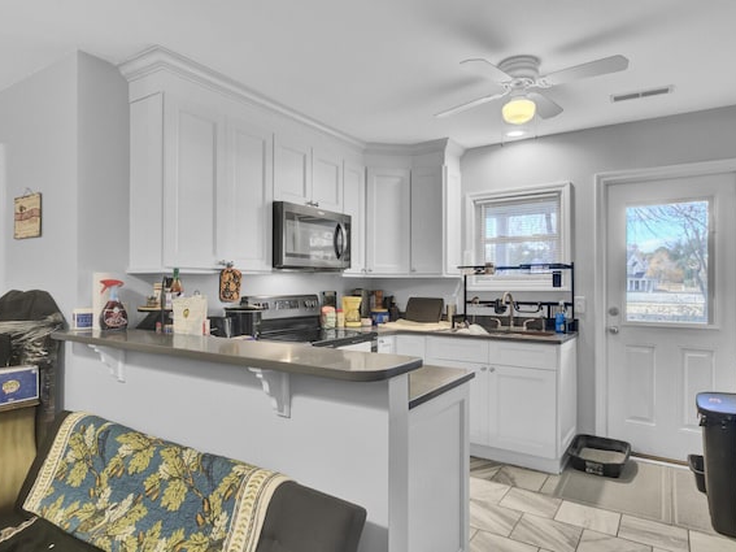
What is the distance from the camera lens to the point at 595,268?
366 cm

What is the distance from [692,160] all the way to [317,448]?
11.1ft

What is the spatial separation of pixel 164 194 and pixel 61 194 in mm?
537

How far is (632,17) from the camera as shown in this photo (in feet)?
6.90

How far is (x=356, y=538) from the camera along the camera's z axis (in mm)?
1230

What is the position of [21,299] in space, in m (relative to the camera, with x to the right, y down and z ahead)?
(-1.89, 0.13, 2.57)

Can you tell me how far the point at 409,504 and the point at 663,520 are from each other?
197cm

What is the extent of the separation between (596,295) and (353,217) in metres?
2.06

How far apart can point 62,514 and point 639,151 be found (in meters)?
4.10

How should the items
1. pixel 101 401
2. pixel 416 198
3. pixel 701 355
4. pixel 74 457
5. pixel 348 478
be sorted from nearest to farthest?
pixel 348 478 → pixel 74 457 → pixel 101 401 → pixel 701 355 → pixel 416 198

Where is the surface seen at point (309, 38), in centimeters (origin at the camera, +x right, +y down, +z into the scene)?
(-29, -118, 232)

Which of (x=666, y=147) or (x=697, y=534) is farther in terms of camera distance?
(x=666, y=147)

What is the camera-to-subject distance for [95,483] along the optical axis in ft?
5.92

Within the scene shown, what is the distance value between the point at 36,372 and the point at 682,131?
14.3 feet

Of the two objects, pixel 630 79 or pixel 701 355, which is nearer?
pixel 630 79

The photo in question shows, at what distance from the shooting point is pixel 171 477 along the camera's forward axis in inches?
64.4

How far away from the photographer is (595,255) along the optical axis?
3659 mm

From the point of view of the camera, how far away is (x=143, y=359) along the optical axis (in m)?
2.11

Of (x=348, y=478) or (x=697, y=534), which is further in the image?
(x=697, y=534)

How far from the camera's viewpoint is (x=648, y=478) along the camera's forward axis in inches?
123

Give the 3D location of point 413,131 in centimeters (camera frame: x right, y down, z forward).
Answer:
(37, -117, 378)

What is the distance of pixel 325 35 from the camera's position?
90.3 inches

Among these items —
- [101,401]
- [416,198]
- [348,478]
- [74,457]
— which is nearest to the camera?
[348,478]
